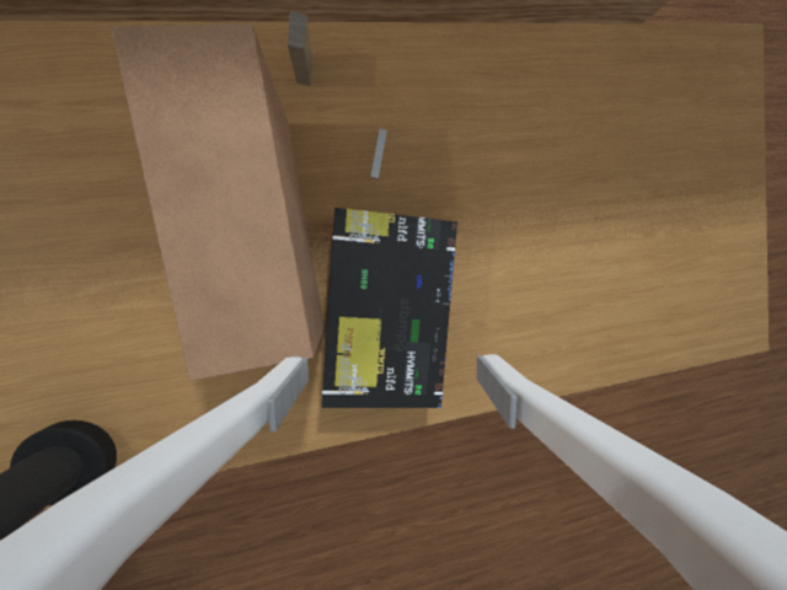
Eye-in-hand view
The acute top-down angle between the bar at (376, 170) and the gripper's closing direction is 78°.
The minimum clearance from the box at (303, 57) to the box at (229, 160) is 0.048 m.
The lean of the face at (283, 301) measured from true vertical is 90°.
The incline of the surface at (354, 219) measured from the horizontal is 0°.
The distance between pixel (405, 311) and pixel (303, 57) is 0.294 m.
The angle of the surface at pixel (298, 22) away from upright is 89°.
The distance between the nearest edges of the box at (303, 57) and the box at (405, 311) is 0.158 m.
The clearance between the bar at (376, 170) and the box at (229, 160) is 0.089 m.
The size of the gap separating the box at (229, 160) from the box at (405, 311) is 0.005 m.
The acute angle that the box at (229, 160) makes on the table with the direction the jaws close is 82°.
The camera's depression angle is 80°.
